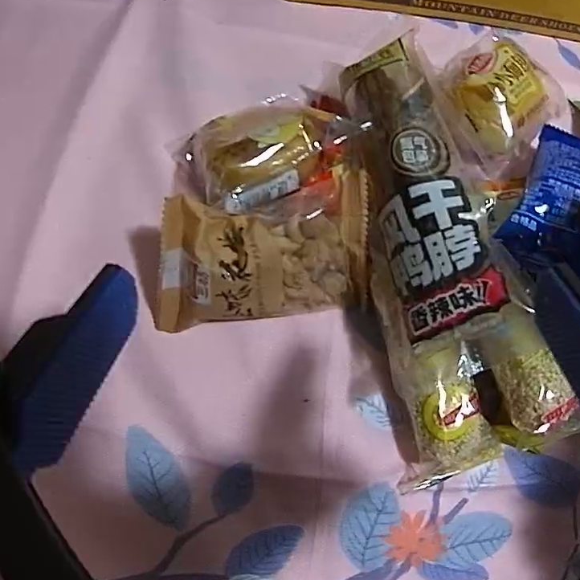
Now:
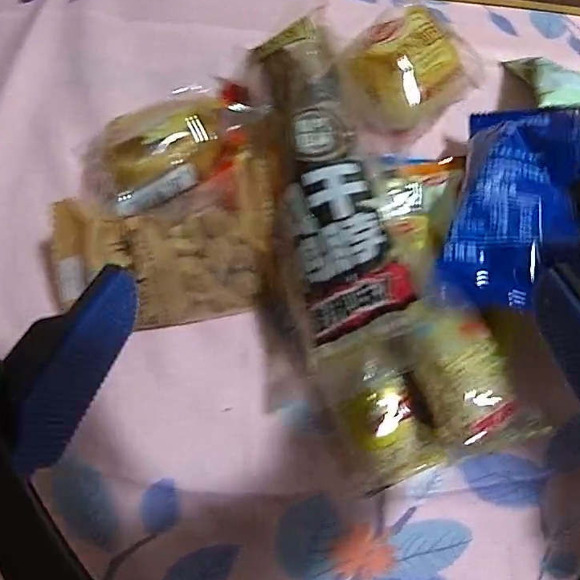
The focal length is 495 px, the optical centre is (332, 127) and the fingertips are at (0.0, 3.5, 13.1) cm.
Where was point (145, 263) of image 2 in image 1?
[252, 259]
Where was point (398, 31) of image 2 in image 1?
[490, 64]
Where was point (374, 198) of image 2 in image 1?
[471, 212]
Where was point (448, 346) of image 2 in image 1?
[523, 346]
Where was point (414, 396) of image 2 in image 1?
[483, 394]
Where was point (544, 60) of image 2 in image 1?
out of view
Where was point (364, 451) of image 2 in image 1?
[434, 442]
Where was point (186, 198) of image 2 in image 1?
[288, 201]
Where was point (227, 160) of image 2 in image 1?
[325, 168]
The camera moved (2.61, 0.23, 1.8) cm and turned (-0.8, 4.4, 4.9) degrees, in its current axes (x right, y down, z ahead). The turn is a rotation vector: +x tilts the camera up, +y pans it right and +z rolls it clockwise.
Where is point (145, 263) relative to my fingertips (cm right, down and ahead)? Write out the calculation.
Match in image 1: (252, 259)
Lens distortion: too large to triangulate
Depth by eye ~ 16.3 cm
Right of the camera ~ -6.6 cm
Down from the camera ~ 4.8 cm
From the fingertips = (right, down, depth) - fingertips = (-6.6, 4.8, 16.3) - (0.0, 3.5, 13.1) = (-6.6, 1.3, 3.2) cm
Between the fingers? no
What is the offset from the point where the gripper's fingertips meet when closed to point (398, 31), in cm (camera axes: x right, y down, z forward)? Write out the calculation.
Match in image 1: (490, 64)
Lens distortion: too large to triangulate
Depth by eye ~ 25.8 cm
Right of the camera = (x - centre x) * depth / focal length = (398 - 332) * 25.8 / 495 = 3.4 cm
Down from the camera = (y - centre y) * depth / focal length = (31 - 127) * 25.8 / 495 = -5.0 cm
From the fingertips = (right, down, depth) - fingertips = (3.4, -5.0, 25.8) - (0.0, 3.5, 13.1) = (3.4, -8.5, 12.7) cm
Between the fingers? no
